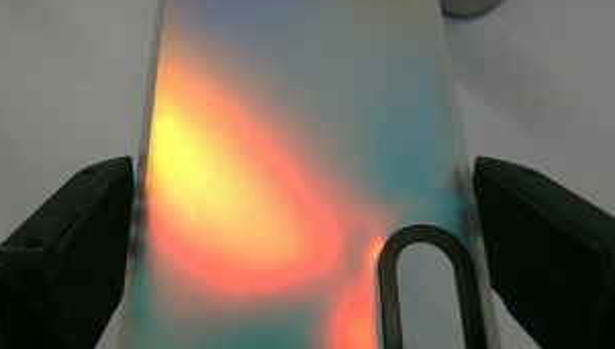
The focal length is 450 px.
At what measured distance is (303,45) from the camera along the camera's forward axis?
0.325 ft

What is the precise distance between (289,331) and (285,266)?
11mm

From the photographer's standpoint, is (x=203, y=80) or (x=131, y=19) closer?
(x=203, y=80)

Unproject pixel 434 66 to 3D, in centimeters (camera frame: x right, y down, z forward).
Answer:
(2.7, -2.4, 9.9)

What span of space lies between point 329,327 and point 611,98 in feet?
0.58

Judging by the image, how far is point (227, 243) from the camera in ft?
0.27

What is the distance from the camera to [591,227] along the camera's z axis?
67 mm

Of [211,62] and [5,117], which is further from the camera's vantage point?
[5,117]

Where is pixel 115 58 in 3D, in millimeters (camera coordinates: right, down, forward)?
(-91, -55, 200)

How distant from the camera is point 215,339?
0.08m

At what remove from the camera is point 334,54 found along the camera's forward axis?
0.323ft

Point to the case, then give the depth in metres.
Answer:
(291, 143), 0.090 metres

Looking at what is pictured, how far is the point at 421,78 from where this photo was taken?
0.10 metres

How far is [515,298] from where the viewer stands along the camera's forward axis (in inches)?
3.23

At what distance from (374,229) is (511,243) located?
0.076ft

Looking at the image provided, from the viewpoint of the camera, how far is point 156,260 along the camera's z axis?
0.265ft

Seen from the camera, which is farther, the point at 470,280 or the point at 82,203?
the point at 470,280
